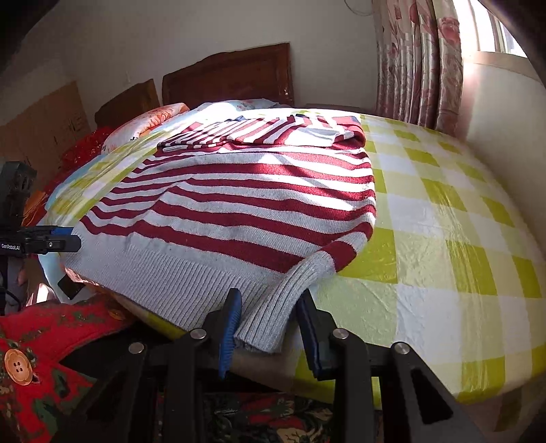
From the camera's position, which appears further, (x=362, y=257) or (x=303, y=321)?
(x=362, y=257)

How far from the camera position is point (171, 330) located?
12.1 centimetres

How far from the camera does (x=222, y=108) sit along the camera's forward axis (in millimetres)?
1040

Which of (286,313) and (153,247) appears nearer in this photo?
(286,313)

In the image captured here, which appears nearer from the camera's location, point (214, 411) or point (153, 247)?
point (214, 411)

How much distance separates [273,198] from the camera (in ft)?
0.648

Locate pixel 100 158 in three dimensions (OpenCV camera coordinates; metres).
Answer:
(-1.153, -0.537, 1.018)

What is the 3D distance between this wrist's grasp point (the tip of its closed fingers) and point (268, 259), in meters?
0.028

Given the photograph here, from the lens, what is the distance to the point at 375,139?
30.4 centimetres

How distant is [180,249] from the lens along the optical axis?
167 millimetres

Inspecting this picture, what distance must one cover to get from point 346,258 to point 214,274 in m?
0.092

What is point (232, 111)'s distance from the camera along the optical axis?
1.060m

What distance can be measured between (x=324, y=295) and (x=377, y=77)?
1.767 meters

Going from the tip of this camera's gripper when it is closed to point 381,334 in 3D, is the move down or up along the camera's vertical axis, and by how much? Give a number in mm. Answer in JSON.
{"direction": "down", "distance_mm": 21}

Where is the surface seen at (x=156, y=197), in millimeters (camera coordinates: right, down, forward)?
(-141, -49, 234)

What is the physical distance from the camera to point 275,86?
1407 millimetres

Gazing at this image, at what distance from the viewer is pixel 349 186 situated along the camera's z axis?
0.652 feet

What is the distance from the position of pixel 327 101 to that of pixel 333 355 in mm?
1853

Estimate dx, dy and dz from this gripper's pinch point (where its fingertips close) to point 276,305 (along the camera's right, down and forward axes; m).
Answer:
(0.003, 0.000, -0.023)

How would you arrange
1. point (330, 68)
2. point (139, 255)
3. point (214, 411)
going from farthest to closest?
1. point (330, 68)
2. point (139, 255)
3. point (214, 411)

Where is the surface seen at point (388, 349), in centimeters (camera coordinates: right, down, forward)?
(5.0, 4.7, 6.8)

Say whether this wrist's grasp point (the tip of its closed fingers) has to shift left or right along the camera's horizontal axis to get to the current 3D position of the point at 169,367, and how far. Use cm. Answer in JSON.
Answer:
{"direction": "left", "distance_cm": 3.5}

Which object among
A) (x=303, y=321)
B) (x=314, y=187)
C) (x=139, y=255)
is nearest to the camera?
(x=303, y=321)

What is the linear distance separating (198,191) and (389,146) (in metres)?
0.303

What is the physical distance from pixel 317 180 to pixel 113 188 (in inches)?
13.39

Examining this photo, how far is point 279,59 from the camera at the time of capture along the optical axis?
1.236 metres

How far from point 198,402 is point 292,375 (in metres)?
0.064
